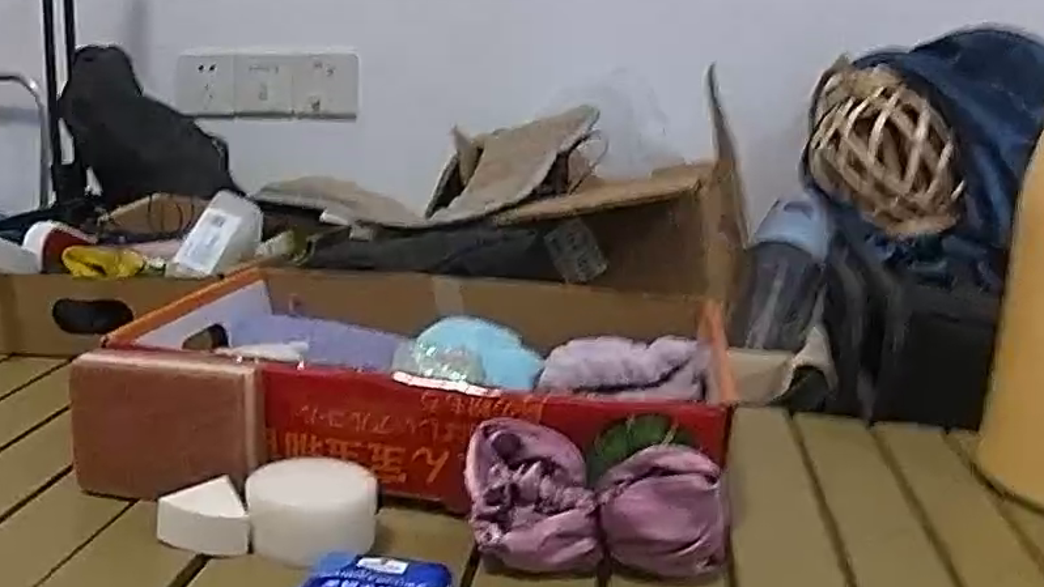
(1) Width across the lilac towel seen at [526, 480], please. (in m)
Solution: 0.053
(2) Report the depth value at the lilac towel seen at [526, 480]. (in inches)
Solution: 16.2
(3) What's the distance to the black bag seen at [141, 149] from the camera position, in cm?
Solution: 104.1
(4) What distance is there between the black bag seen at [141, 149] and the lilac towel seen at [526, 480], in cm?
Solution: 79.5
